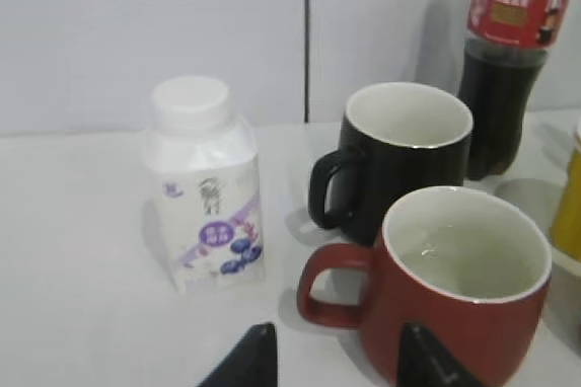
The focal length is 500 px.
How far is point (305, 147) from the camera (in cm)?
43.2
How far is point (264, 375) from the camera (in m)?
0.100
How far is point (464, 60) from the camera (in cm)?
36.9
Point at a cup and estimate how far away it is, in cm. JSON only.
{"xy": [442, 298], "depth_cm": 20.6}
